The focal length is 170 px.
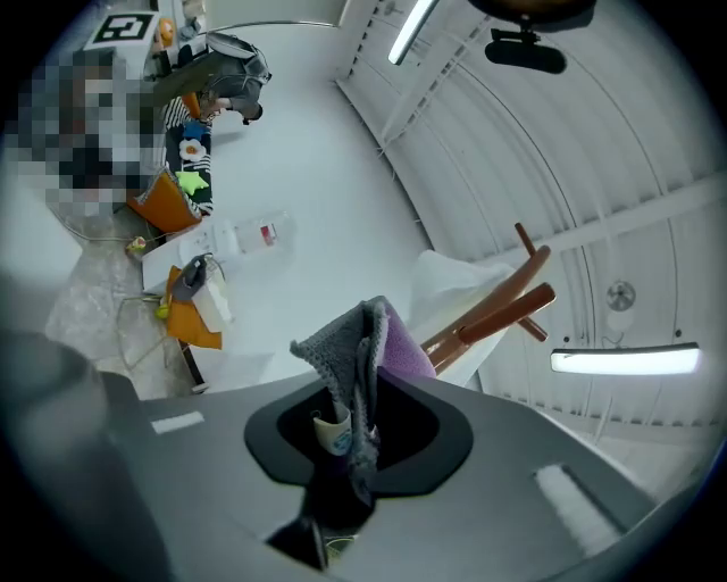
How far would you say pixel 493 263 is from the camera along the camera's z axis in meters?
1.249

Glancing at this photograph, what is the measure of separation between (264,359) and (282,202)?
55.03 inches

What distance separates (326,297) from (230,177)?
1.575 metres

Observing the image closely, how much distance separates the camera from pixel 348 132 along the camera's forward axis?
6.081ft

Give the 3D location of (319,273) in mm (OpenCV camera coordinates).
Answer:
(-386, -101, 1466)

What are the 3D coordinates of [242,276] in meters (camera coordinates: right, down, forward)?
(-0.992, -0.066, 1.231)

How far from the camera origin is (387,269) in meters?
1.709

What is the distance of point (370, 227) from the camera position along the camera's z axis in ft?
5.632

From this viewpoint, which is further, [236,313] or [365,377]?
[236,313]

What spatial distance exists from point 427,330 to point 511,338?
2.033 m

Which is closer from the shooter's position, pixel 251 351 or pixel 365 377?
pixel 365 377

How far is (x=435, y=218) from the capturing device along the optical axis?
1798 mm

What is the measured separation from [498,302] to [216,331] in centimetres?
129.8

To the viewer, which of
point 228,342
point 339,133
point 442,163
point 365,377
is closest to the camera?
point 365,377

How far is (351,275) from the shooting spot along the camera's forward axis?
1563 mm

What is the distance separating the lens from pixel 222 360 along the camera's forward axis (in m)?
1.073

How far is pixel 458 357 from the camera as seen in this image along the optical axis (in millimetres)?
150

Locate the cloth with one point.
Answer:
[366, 355]
